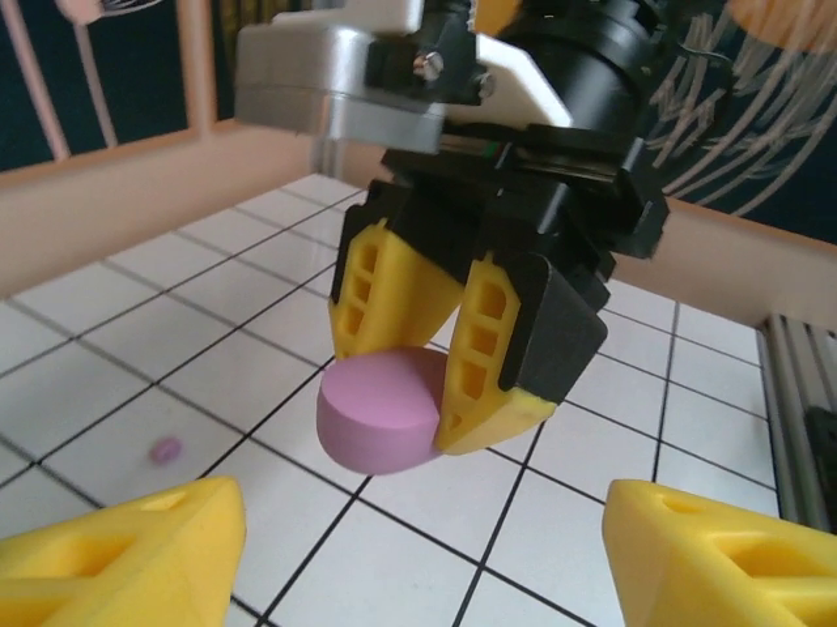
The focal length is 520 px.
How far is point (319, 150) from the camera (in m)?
0.88
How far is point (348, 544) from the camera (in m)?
0.34
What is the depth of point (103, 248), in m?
0.58
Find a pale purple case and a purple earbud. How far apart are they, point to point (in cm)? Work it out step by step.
Pale purple case: pixel (378, 418), depth ≈ 15.5 cm
Purple earbud: pixel (165, 452), depth ≈ 37.8 cm
Difference in the image plane ≈ 18.7 cm
Depth difference = 37.8 - 15.5 = 22.3 cm
Straight-line distance = √(difference in the image plane² + depth difference²) = √(18.7² + 22.3²) = 29.1 cm
